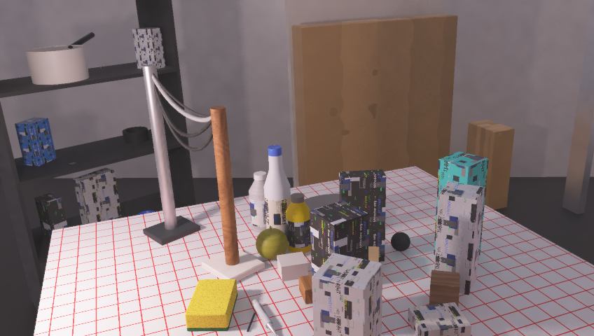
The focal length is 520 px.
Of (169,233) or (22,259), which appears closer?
(169,233)

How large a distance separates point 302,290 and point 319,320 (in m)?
0.282

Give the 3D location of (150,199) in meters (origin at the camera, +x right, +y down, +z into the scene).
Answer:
(-0.685, 0.149, 2.429)

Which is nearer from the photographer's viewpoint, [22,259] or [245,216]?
[245,216]

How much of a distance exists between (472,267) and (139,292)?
651mm

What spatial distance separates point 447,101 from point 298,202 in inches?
55.30

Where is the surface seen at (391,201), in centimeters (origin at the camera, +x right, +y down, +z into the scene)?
(25.5, 9.2, 140.8)

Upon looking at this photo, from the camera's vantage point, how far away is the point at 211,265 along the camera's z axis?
3.612ft

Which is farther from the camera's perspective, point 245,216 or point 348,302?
point 245,216

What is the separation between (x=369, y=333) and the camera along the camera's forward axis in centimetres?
70.7

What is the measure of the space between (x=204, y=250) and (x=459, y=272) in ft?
1.844

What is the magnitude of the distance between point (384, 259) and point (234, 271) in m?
0.319

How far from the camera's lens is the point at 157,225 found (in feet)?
4.248

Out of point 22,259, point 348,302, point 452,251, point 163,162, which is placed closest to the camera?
point 348,302

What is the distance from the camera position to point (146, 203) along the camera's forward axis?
2.392m

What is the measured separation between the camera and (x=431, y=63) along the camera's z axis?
2225 millimetres

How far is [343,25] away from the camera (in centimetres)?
203.4

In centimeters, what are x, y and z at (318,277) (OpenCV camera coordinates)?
(2.9, 14.6, 69.5)

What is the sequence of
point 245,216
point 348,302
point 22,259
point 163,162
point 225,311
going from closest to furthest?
point 348,302 < point 225,311 < point 163,162 < point 245,216 < point 22,259

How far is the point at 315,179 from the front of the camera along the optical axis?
2204 millimetres

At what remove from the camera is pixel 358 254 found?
86.2 cm

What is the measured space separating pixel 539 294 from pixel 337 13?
152.8 centimetres

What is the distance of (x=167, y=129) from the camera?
2308mm
